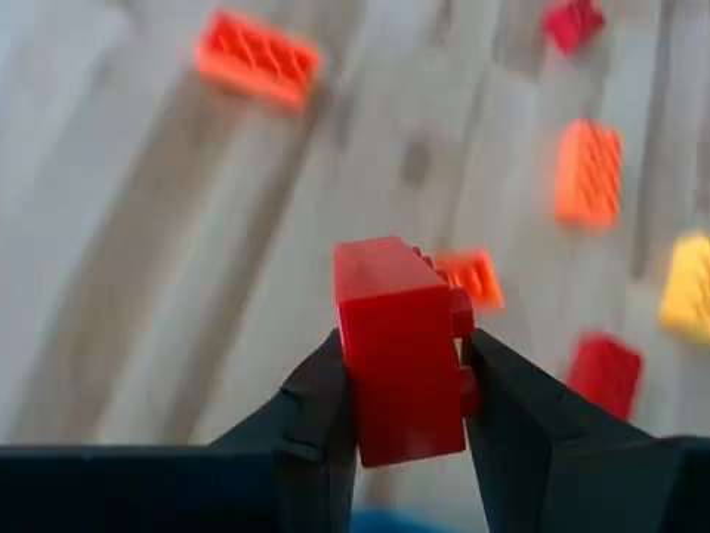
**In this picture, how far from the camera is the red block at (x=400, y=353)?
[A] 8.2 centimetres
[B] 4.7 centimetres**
[A] 8.2 centimetres

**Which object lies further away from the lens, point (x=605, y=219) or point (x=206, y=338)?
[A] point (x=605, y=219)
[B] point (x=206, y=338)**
[A] point (x=605, y=219)

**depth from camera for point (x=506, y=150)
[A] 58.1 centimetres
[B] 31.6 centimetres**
[B] 31.6 centimetres

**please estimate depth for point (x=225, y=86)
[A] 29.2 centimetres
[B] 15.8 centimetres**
[A] 29.2 centimetres

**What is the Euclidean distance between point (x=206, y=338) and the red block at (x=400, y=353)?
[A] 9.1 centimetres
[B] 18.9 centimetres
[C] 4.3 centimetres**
[B] 18.9 centimetres

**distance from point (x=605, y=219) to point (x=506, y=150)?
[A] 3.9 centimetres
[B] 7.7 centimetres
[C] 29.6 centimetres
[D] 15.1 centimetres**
[B] 7.7 centimetres

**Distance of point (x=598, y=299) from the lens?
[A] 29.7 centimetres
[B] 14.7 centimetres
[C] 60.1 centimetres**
[A] 29.7 centimetres

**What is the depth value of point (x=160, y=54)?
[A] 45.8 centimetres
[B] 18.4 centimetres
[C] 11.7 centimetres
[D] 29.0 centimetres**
[D] 29.0 centimetres

